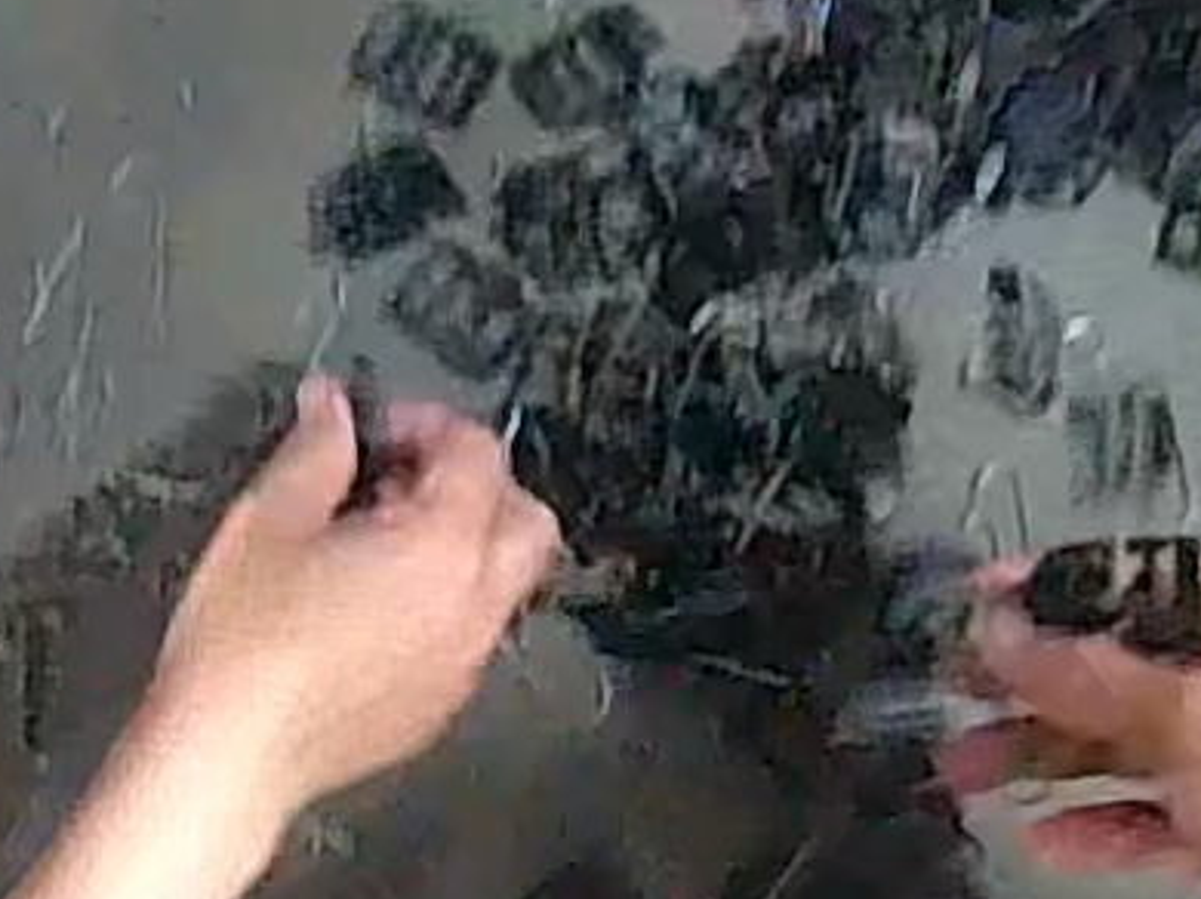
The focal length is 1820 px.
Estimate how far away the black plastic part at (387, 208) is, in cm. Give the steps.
Edges: (312, 238), (445, 163)
Real size ≈ 4.5 cm
Apparent size = √((445 - 312)² + (238 - 163)²) = 153 px
Distance from the camera = focal length · real size / apparent size = 1820 · 4.5 / 153 = 53.5 cm
